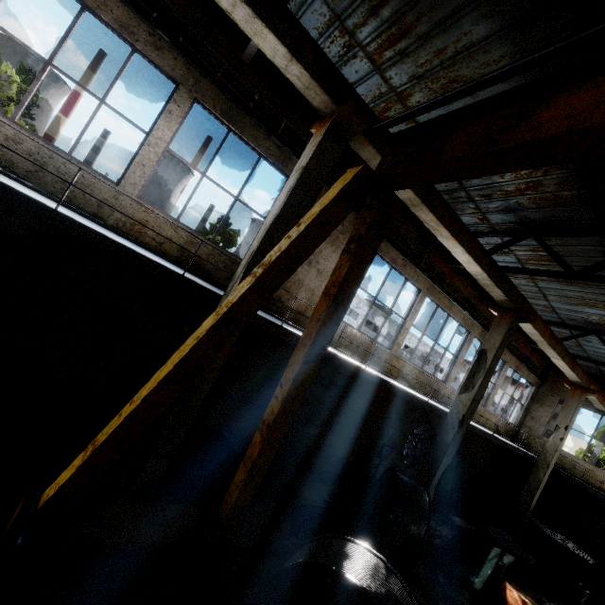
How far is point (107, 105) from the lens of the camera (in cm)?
612

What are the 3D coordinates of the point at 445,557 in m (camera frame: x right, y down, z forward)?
(4.25, 7.56, 8.98)

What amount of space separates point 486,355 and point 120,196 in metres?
10.8

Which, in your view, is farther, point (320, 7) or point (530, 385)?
point (530, 385)

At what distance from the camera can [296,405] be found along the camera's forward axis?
471 centimetres

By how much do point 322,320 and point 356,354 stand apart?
21.9 feet

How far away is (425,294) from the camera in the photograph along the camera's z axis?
11688 mm

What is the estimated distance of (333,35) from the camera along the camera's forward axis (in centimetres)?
595

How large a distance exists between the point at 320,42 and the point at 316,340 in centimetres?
617

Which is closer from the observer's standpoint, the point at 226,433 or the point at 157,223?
the point at 157,223

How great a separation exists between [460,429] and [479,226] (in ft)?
20.4

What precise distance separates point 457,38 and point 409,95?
141cm

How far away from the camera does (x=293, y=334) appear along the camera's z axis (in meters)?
6.27

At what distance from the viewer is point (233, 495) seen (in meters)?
5.03

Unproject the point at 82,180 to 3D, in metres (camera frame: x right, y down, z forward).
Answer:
(-4.44, -2.48, 6.12)

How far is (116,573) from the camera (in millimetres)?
4230

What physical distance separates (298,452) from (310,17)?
37.5ft

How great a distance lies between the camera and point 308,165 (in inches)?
200

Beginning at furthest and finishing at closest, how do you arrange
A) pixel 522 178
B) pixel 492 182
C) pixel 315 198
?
pixel 492 182
pixel 522 178
pixel 315 198

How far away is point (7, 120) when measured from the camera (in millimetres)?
5449

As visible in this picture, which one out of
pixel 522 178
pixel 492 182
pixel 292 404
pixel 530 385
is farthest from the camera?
pixel 530 385

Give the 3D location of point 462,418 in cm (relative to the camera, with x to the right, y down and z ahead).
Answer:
(478, 345, 902)
